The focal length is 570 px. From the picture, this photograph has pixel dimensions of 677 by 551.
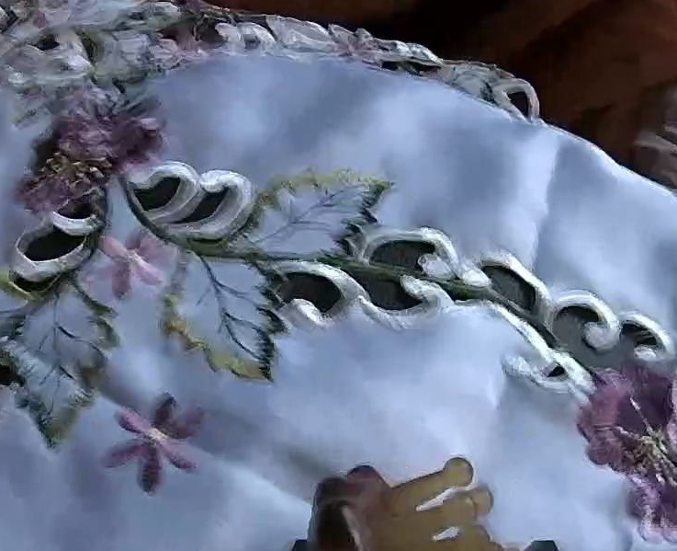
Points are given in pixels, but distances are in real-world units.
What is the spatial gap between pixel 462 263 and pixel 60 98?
189 mm

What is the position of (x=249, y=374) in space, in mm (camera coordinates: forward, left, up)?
(151, 24, -26)

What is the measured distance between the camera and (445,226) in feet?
0.624

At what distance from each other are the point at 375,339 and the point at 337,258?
0.031 meters

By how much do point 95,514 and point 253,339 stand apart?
64 mm

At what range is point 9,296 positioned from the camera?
0.524ft

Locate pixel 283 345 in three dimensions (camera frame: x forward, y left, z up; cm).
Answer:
(15.7, 1.5, -1.9)

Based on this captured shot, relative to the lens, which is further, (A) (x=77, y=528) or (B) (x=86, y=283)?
(B) (x=86, y=283)

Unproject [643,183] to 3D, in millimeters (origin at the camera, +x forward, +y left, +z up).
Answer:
(221, -130, 46)

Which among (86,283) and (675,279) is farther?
(675,279)

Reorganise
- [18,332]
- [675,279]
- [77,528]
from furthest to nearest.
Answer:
1. [675,279]
2. [18,332]
3. [77,528]

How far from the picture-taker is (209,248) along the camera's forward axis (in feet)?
0.576

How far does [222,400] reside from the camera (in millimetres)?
146

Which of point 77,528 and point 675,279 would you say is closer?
point 77,528

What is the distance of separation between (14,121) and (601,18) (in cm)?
37.0

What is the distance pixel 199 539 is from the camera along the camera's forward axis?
124 millimetres

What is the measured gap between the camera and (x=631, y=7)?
13.48 inches

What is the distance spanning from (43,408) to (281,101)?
145mm

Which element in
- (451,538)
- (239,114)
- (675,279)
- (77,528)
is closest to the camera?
(451,538)

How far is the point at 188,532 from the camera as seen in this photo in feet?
0.408

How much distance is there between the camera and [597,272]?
186mm

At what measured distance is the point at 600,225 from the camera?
0.200m

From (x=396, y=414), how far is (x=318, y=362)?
2.6 centimetres
